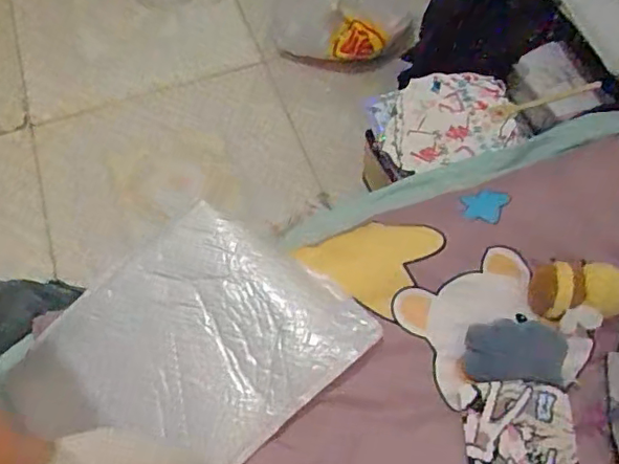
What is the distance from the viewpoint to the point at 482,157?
928 millimetres

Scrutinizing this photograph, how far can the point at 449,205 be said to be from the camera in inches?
30.83

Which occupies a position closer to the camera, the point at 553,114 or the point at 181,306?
the point at 181,306

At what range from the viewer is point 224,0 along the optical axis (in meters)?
1.31

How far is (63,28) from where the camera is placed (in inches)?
55.29

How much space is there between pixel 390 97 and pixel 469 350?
19.01 inches

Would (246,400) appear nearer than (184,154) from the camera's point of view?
Yes

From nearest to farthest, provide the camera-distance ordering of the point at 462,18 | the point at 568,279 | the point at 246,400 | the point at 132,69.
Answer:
1. the point at 246,400
2. the point at 568,279
3. the point at 462,18
4. the point at 132,69

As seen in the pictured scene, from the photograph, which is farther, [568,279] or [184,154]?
[184,154]

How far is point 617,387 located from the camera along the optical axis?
65.4 cm

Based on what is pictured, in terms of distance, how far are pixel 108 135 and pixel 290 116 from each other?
37.5 cm

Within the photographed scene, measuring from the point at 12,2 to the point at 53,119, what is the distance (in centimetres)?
41.4

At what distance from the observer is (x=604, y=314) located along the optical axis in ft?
2.30

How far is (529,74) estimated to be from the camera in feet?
3.33

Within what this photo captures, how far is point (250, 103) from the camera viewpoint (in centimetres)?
128.1

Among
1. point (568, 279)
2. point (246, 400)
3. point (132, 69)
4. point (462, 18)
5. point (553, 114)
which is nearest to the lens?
point (246, 400)

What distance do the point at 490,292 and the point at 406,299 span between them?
0.327ft

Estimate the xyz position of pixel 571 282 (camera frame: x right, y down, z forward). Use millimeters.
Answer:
(313, 60, 709)

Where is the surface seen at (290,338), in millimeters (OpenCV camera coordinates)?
(-21, 117, 654)

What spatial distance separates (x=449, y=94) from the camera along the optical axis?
949mm

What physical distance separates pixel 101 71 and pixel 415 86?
2.426 feet

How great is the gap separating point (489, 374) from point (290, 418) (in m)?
0.23

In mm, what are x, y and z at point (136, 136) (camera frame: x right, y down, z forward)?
(-347, -191, 1204)
